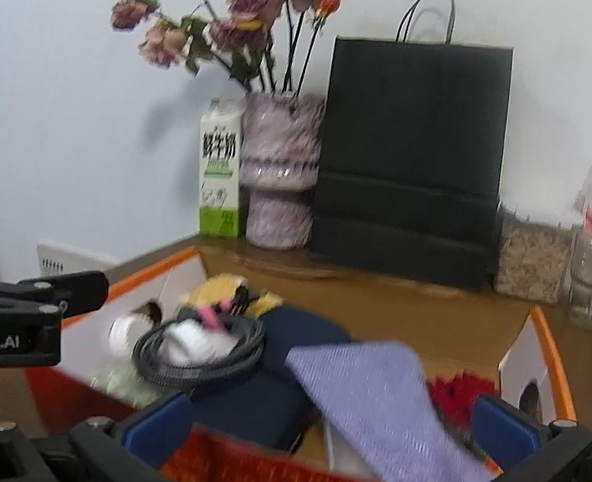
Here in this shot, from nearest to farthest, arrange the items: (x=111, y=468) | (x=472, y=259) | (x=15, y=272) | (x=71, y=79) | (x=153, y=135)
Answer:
1. (x=111, y=468)
2. (x=472, y=259)
3. (x=153, y=135)
4. (x=71, y=79)
5. (x=15, y=272)

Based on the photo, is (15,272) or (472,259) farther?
(15,272)

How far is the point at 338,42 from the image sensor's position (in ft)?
1.885

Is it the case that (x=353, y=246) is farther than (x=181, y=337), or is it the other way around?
(x=353, y=246)

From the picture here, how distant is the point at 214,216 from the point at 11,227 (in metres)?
1.054

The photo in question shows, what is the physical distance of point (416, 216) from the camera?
1.859 ft

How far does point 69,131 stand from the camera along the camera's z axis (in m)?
1.038

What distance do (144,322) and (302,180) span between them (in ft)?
1.232

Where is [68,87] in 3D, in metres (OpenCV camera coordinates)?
(-0.620, -0.429, 1.009)

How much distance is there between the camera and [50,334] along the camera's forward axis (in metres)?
0.138

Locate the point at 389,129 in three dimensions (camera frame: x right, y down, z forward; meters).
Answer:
(0.124, -0.153, 0.564)

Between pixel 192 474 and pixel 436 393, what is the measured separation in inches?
5.96

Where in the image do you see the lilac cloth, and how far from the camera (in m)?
(379, 409), 0.226 m

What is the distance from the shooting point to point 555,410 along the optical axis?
0.201 m

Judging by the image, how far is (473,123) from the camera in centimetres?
50.5

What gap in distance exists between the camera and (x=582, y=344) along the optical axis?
40.4 cm

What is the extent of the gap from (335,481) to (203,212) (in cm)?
62.7

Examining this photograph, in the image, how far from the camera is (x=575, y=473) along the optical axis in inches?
2.52
